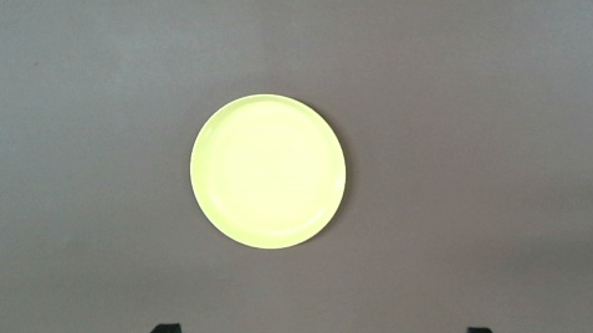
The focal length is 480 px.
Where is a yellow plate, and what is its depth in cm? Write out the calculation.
Location: (267, 169)
Opposite edges: (190, 171), (344, 171)
Apparent size = 344 − 190 = 154 px
True size ≈ 18.3 cm
Depth = focal length × true size ÷ apparent size = 480 × 18.3 ÷ 154 = 57.0 cm
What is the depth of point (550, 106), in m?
0.553
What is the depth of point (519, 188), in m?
0.567
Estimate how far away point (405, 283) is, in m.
0.589
